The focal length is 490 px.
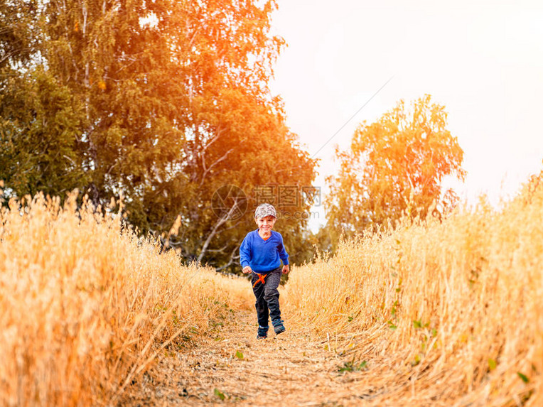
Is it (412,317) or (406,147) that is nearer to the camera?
(412,317)

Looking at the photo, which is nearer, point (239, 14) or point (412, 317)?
point (412, 317)

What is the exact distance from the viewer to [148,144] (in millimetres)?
20713

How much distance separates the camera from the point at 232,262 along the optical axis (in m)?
25.6

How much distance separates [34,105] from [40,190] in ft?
10.6

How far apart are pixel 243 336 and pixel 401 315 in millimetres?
3624

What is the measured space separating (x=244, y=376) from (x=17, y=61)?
67.1 feet

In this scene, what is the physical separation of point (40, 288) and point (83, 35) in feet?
67.8

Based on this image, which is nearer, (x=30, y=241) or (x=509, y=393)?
(x=509, y=393)

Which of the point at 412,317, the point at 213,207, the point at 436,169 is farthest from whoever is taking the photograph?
the point at 436,169

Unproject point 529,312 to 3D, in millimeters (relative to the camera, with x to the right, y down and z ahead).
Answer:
(1483, 629, 2820)

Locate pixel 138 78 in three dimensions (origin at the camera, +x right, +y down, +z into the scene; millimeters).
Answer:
(-5953, -5617, 21878)

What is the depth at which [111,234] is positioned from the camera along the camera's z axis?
4427 millimetres

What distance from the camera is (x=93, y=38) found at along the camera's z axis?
801 inches

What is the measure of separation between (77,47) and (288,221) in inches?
506

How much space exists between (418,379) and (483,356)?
605mm

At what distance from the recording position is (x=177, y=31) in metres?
22.5

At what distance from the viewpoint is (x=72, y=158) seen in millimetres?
19778

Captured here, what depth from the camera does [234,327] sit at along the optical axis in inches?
364

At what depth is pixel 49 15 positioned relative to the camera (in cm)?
2188

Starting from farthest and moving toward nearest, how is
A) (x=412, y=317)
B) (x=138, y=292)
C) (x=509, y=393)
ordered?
(x=138, y=292) > (x=412, y=317) > (x=509, y=393)

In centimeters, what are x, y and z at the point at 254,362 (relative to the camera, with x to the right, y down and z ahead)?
(-17, 166, 510)

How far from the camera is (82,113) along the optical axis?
1927cm
